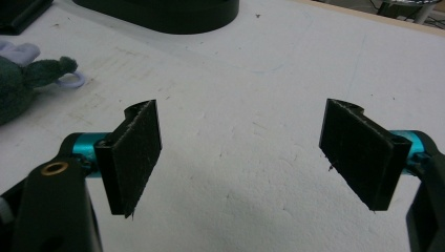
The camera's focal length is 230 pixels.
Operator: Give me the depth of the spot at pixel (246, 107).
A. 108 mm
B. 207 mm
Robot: B
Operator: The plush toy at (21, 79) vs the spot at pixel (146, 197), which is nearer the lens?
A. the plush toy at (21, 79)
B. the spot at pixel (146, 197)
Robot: B
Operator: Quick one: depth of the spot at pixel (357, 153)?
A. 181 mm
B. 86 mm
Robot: B
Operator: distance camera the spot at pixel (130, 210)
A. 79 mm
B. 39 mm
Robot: A
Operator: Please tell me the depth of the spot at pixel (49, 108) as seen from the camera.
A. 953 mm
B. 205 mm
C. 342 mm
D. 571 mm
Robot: B
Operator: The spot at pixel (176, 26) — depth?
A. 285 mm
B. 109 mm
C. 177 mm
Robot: A
